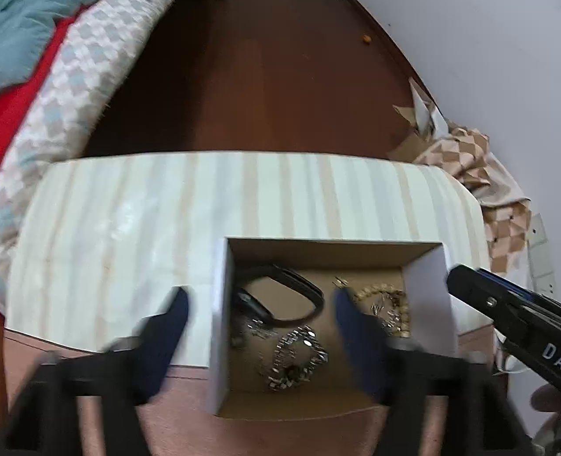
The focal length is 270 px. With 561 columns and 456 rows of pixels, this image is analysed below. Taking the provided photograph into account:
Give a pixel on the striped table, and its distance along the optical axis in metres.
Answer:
(170, 202), 0.257 metres

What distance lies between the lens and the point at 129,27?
16.07 inches

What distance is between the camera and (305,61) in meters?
1.065

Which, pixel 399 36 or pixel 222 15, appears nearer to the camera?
pixel 399 36

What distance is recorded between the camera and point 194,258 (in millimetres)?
238

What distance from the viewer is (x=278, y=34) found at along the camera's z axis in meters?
1.152

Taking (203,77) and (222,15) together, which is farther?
(222,15)

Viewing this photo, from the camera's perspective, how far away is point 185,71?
0.965 meters

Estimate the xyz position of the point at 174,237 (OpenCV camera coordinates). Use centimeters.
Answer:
(-10.1, 0.9, 24.4)

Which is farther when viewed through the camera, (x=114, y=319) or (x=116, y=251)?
(x=116, y=251)

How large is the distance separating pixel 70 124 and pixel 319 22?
1.563 meters

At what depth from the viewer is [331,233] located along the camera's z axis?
0.862 ft

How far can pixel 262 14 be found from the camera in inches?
49.36

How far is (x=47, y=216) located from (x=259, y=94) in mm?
890

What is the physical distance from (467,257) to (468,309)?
63 millimetres

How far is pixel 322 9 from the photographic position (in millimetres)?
1375

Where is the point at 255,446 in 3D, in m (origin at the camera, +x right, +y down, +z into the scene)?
(-0.017, 0.194, 0.179)

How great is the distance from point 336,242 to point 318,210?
90mm
